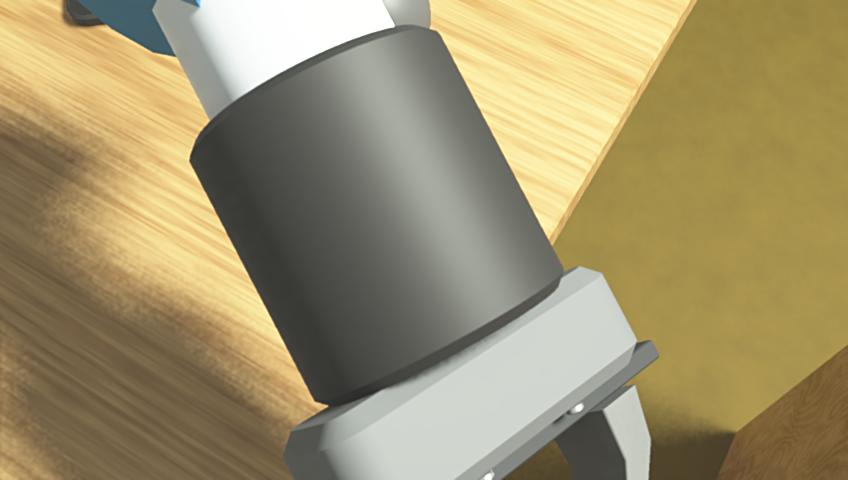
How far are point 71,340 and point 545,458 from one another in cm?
79.0

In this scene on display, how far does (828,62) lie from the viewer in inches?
52.56

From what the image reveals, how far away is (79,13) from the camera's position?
1.407 ft

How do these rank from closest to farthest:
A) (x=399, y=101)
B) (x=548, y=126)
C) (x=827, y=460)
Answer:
(x=399, y=101) → (x=548, y=126) → (x=827, y=460)

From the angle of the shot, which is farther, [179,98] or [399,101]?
[179,98]

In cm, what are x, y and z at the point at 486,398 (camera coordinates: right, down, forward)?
(1.5, 3.8, 20.8)

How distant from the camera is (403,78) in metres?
0.200

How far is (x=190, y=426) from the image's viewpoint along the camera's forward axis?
345 mm

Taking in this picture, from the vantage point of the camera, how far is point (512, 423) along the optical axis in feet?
0.690

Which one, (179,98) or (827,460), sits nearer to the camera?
(179,98)

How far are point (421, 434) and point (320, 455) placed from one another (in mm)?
23

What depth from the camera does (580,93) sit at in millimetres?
419

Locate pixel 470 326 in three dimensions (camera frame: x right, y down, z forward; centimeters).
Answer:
(1.0, 1.9, 19.4)

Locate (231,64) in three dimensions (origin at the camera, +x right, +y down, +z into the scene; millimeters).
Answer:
(-46, -42, 207)

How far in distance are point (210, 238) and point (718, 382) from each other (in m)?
0.878

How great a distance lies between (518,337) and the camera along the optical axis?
0.716ft

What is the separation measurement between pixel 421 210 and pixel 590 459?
3.82 inches

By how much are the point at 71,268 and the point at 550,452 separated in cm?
79.2

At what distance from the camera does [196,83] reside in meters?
0.220

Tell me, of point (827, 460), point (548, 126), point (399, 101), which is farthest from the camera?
point (827, 460)

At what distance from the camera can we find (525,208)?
216 millimetres

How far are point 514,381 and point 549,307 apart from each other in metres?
0.024
